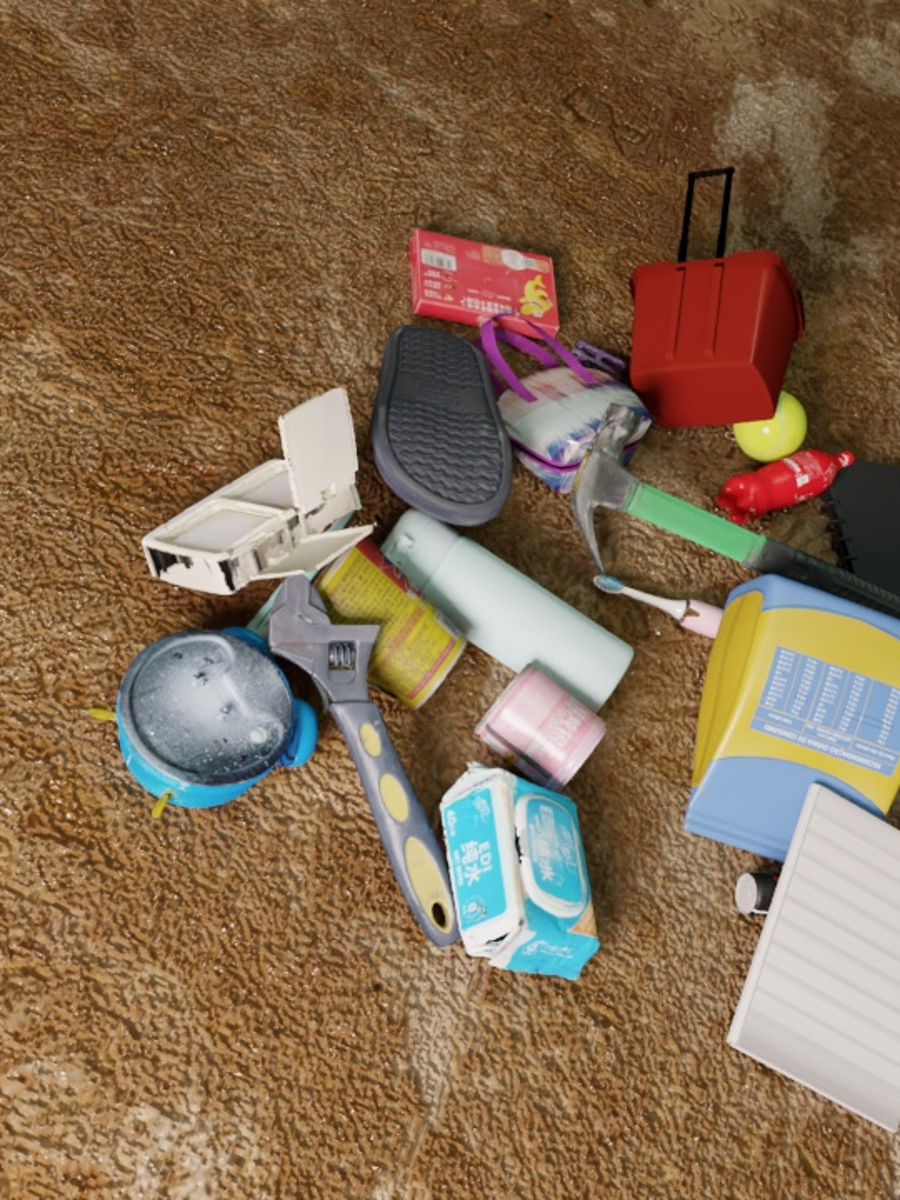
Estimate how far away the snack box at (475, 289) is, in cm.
137.7
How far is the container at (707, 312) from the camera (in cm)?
136.3
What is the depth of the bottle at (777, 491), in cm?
135.9
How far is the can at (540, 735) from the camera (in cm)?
111.9
